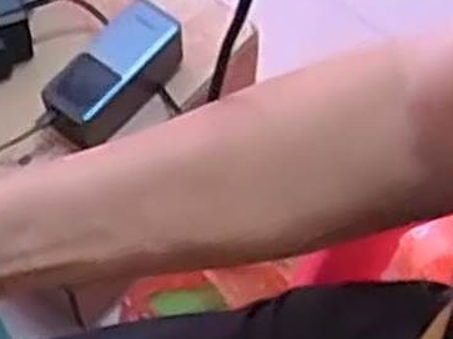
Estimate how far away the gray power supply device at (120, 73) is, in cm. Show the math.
Edge pixels: (172, 16), (57, 132)
Real size ~ 14.2 cm
Size in the image = sqrt((172 - 57)**2 + (132 - 16)**2) = 163 px
Focal length ~ 980 px
Distance = focal length * real size / size in the image = 980 * 14.2 / 163 = 85.4 cm
